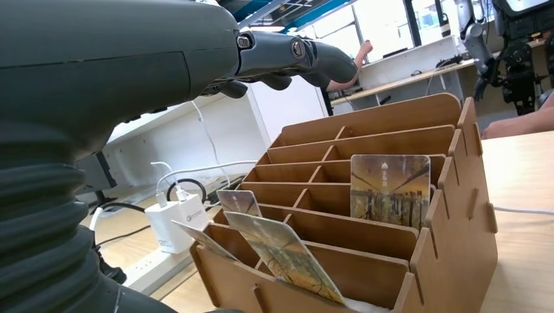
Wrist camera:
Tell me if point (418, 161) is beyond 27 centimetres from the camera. No
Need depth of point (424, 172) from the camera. 5.7 inches
